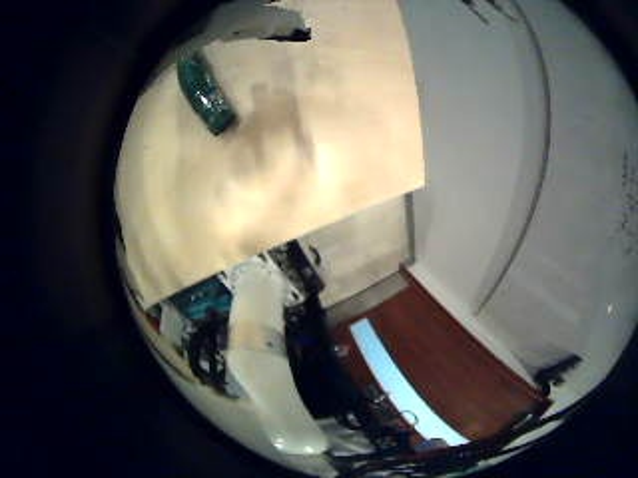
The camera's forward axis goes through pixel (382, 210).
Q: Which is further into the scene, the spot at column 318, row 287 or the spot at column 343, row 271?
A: the spot at column 343, row 271
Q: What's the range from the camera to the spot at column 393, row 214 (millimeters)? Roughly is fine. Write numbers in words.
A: one thousand two hundred forty-four millimetres
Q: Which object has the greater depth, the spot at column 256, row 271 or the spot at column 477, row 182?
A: the spot at column 477, row 182
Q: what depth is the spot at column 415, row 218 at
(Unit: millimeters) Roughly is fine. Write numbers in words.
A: one thousand two hundred twenty-six millimetres
